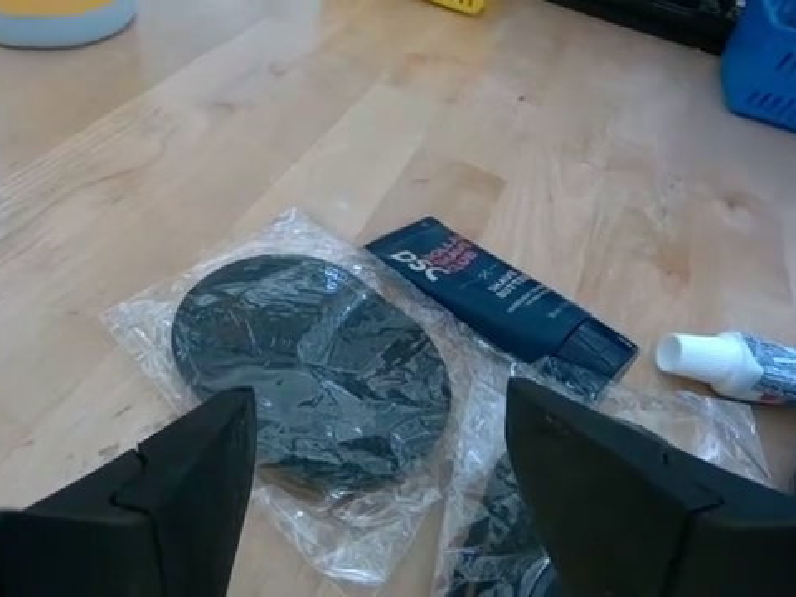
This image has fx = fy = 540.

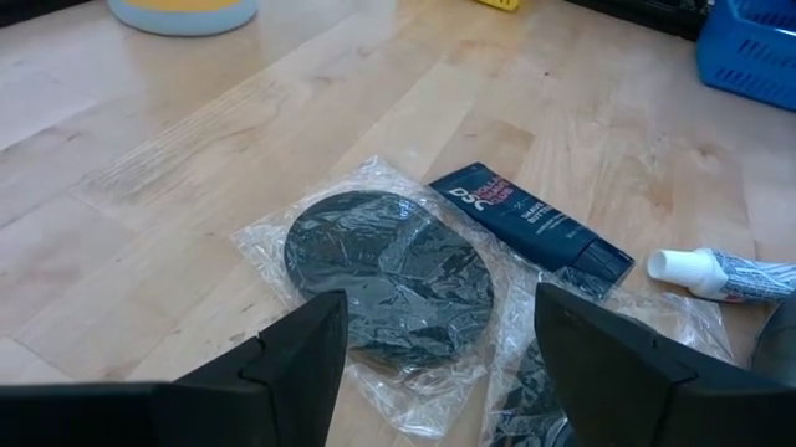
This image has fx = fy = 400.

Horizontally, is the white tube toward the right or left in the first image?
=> Right
